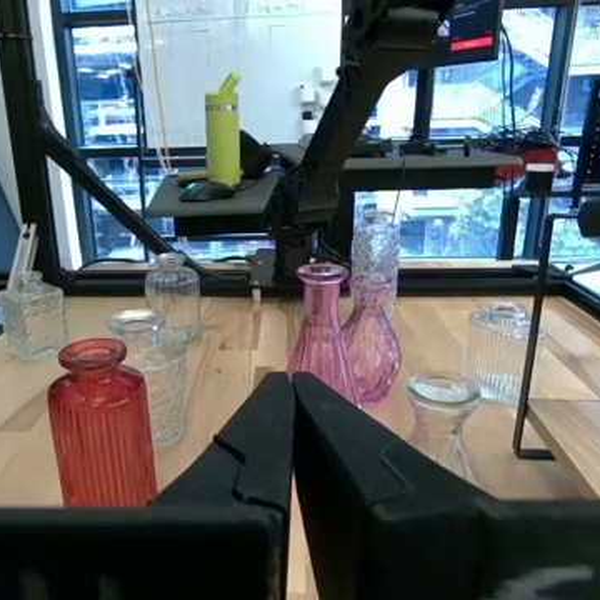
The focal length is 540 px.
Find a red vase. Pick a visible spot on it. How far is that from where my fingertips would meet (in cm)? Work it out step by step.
Where the fingertips would meet: pixel (296, 393), depth ≈ 10.9 cm
Red vase: pixel (95, 397), depth ≈ 27.4 cm
Ahead = object depth - fingertip depth = 27.4 - 10.9 = 16.5 cm
Right of the fingertips ≈ -8.6 cm
Down from the fingertips ≈ 3.0 cm
Straight-line distance = √(ahead² + right² + down²) = √(16.5² + (-8.6)² + 3.0²) = 18.8 cm
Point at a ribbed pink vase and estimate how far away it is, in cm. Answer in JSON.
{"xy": [319, 357], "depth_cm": 38.4}
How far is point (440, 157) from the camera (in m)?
1.185
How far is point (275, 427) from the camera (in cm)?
7.8
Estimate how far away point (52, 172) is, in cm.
76.3
